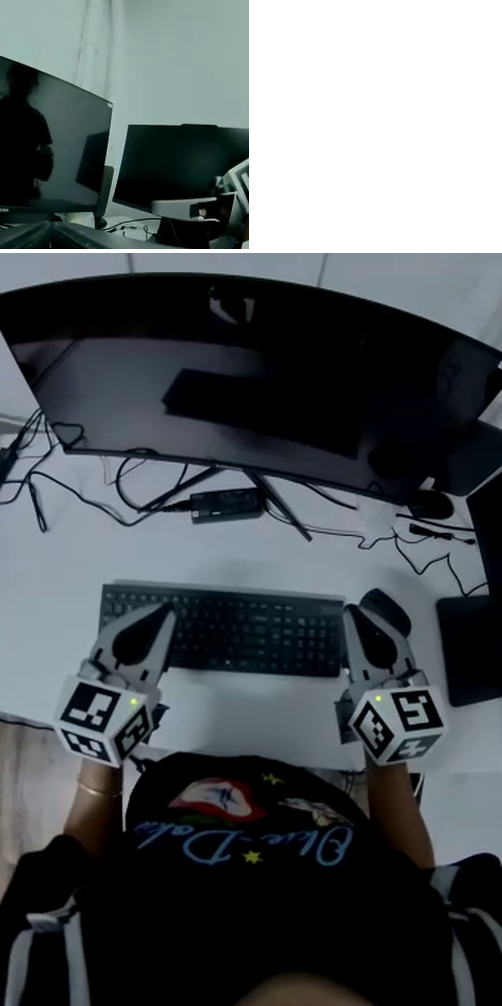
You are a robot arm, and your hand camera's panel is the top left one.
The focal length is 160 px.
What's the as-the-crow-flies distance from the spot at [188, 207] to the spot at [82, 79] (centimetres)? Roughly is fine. 63 centimetres
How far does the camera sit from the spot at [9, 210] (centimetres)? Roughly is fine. 26 centimetres
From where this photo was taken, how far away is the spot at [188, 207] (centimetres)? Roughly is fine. 23 centimetres
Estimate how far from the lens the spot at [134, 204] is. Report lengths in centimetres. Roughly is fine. 58 centimetres
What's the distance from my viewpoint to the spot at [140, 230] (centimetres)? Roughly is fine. 66 centimetres
